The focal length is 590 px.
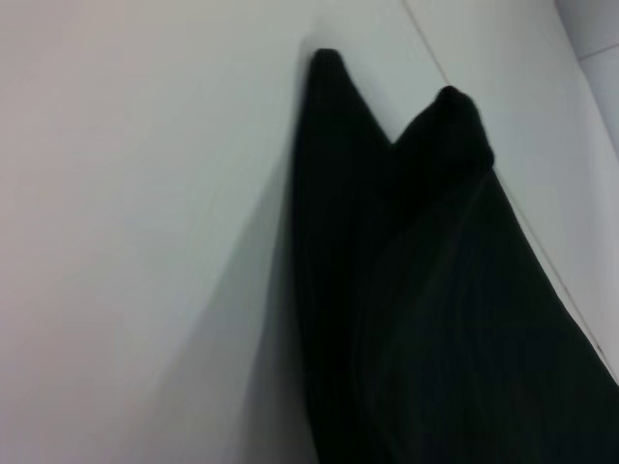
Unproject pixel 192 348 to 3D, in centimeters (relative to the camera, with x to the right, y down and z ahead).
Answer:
(-3.1, 3.2, 16.5)

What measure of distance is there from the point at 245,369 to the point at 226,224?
0.150ft

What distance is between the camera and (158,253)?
0.163m

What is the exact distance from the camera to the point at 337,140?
0.251m

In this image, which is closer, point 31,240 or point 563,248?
point 31,240

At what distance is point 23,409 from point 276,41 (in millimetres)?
168

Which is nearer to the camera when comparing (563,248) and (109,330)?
(109,330)

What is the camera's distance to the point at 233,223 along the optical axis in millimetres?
191

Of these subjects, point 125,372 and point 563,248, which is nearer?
point 125,372

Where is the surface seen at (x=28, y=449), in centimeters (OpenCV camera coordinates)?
(-5.7, 4.4, 12.3)

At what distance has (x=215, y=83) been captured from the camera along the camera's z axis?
0.200 metres

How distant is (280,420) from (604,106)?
40.20 inches

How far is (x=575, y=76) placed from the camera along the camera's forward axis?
90.2 centimetres

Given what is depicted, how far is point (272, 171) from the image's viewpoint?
215mm

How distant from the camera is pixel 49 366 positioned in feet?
0.430

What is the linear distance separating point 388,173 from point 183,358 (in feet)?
0.503

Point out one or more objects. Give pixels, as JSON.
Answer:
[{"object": "shirt", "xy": [416, 291]}]

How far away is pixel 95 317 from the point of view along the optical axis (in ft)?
0.469
